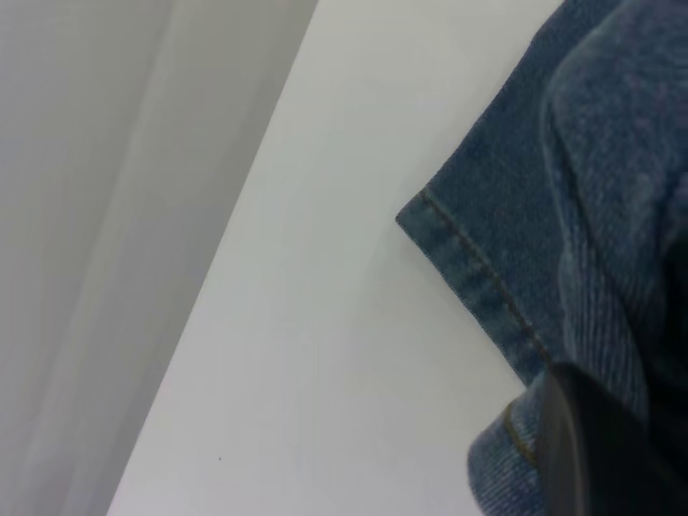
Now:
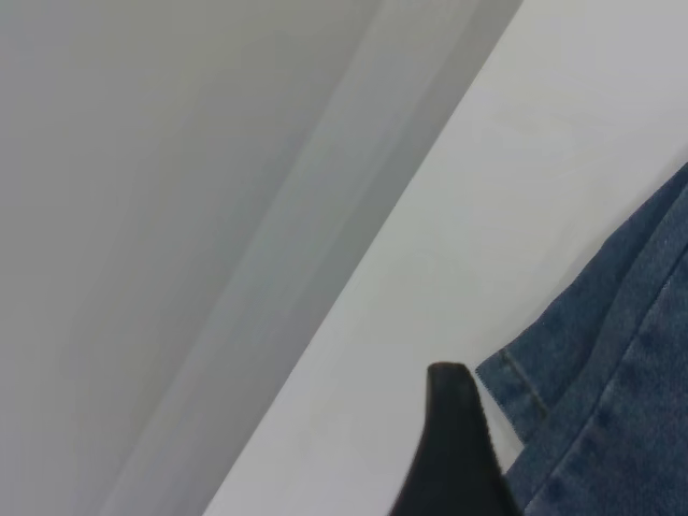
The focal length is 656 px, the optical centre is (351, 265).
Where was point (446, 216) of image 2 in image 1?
[348, 43]
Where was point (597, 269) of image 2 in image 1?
[525, 71]
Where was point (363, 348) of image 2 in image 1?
[272, 217]
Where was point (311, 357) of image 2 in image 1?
[216, 236]
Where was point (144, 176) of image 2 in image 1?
out of view
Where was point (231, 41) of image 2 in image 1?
out of view
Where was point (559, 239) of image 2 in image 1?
[481, 47]
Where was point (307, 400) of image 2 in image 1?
[219, 285]
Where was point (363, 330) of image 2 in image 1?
[270, 196]
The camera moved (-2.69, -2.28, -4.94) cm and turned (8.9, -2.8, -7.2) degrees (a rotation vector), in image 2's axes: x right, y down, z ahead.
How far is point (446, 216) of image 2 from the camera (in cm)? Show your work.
Same point in image 1: (348, 43)
Lens distortion: small
With the camera's turn undone = (348, 43) rotated by (-8.9, 2.8, 7.2) degrees = (400, 154)
Disparity in y = 154 - 216 = -62 px
Pixels from centre = 154 - 265 = -111 px
Depth = (focal length * move down - pixels from centre * move ahead) / disparity = (656 * (-2.28) - (-111) * (-4.94)) / (-62) = (-1495.68 - 548.34) / (-62) = -2044.02 / (-62) = 33.0 cm
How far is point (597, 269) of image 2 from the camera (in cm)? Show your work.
Same point in image 1: (525, 71)
Lens distortion: small
With the camera's turn undone = (525, 71) rotated by (-8.9, 2.8, 7.2) degrees = (570, 200)
Disparity in y = 200 - 269 = -69 px
Pixels from centre = 200 - 265 = -65 px
Depth = (focal length * move down - pixels from centre * move ahead) / disparity = (656 * (-2.28) - (-65) * (-4.94)) / (-69) = (-1495.68 - 321.1) / (-69) = -1816.78 / (-69) = 26.3 cm
